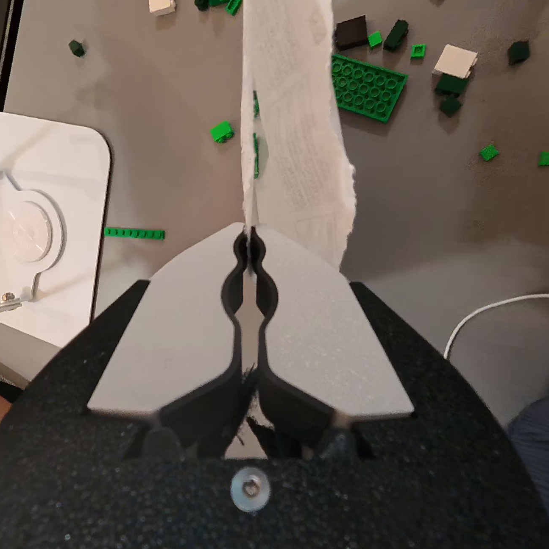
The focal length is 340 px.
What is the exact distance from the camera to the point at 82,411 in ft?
0.206

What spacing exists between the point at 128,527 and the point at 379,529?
34 millimetres

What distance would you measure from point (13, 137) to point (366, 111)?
343mm

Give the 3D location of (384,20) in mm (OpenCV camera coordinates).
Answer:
(75, -177, 233)

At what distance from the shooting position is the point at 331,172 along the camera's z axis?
0.122 m

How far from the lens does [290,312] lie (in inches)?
3.43

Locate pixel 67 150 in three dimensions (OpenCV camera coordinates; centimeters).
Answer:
(-20.2, -12.1, 30.8)

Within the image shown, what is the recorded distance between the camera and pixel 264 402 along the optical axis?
0.255 feet

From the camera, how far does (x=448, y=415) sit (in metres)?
0.068

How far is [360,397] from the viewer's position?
70mm

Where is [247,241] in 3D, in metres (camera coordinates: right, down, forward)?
(-0.010, -0.012, 0.119)

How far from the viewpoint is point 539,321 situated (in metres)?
0.245

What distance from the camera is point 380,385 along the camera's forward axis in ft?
0.237

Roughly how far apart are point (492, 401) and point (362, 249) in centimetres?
13.8

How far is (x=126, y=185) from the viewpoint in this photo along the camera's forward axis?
0.303 m

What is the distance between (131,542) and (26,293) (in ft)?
1.270

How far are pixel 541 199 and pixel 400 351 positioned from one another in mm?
219
